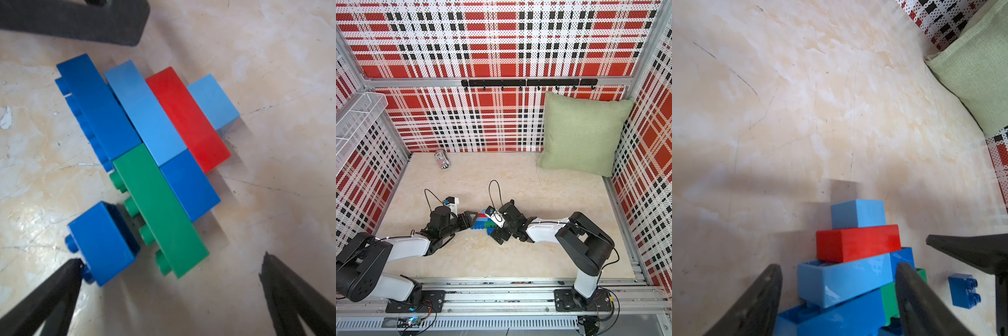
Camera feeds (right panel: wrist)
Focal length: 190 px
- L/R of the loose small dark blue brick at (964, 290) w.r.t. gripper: Right.
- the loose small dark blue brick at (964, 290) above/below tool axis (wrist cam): 145 mm down.
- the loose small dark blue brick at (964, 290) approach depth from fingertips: 80 mm.
